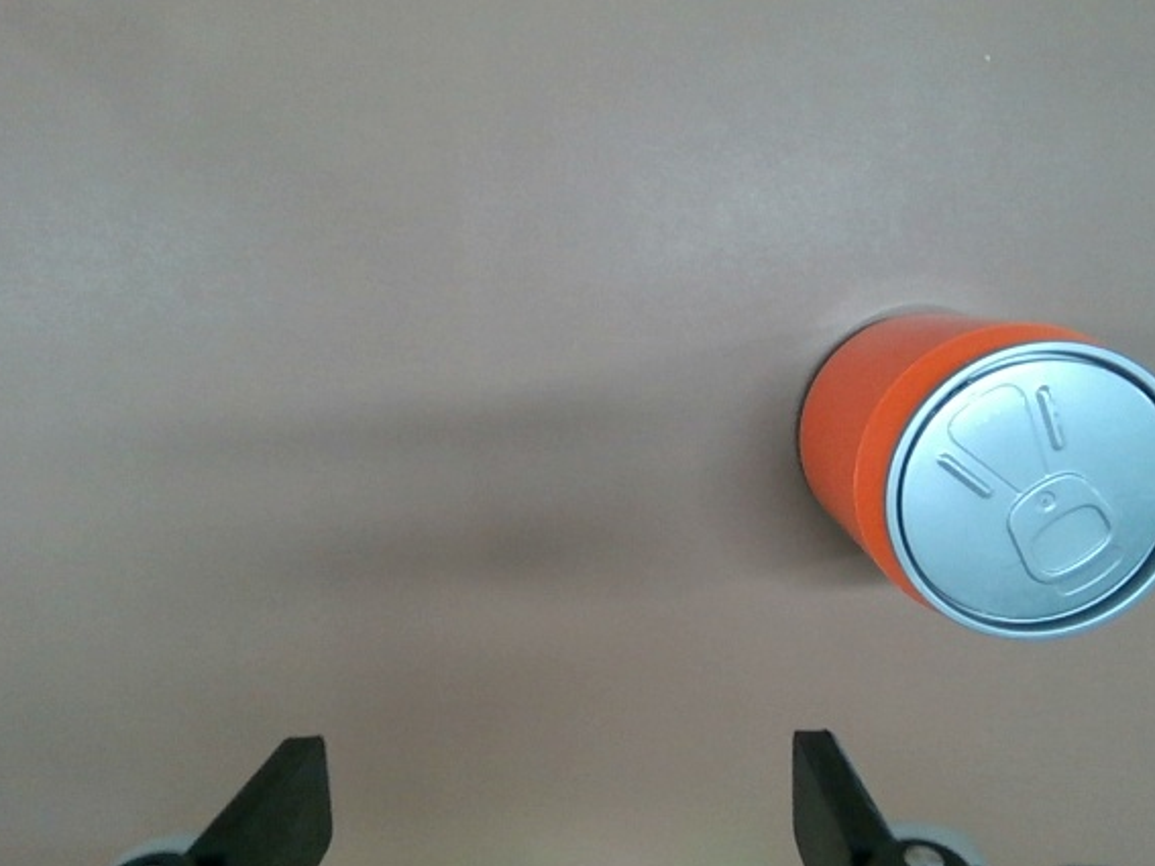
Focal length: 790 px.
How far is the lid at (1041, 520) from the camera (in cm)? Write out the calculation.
Physical size ≈ 16.2 cm
Opposite edges: (1041, 343), (1041, 634)
Size in pixels = 634 - 343 = 291 px
Distance = focal length * physical size / size in pixels = 790 * 16.2 / 291 = 44.0 cm
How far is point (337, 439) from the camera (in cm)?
64.5
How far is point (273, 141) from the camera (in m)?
0.601
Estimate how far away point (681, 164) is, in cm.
58.9
